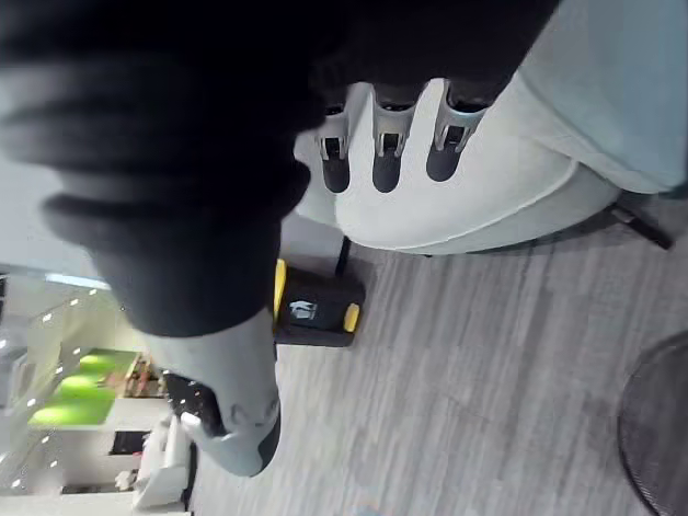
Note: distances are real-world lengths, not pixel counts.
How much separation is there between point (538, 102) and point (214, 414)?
0.415 m

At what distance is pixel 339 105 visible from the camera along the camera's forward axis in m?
0.089

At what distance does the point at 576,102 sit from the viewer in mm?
375

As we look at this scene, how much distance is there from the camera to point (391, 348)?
3.892 ft

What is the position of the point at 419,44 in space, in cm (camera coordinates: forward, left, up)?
(6.1, -1.3, 3.8)

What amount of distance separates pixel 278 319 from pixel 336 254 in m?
0.547

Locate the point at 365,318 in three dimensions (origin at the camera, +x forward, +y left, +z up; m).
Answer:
(1.409, -0.092, -0.254)

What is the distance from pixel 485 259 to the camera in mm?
919

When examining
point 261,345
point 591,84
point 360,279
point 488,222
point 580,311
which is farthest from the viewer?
point 360,279

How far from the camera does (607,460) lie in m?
0.567

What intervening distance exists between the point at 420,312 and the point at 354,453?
1.973 feet

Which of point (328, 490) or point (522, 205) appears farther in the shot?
point (328, 490)

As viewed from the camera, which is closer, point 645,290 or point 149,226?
point 149,226

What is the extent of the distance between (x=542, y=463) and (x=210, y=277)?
0.839 m

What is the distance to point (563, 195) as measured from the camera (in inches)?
18.37

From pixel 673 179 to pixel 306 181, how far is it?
60.5 cm

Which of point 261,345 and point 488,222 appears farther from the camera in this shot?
point 488,222

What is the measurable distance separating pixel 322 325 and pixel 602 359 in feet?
3.135

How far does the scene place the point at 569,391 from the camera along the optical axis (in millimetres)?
650

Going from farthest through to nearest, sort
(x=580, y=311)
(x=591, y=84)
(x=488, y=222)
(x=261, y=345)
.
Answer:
(x=580, y=311)
(x=488, y=222)
(x=591, y=84)
(x=261, y=345)

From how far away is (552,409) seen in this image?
669 mm

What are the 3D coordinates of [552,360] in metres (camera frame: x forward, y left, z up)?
(0.693, -0.432, -0.213)

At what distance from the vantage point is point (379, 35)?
58 millimetres
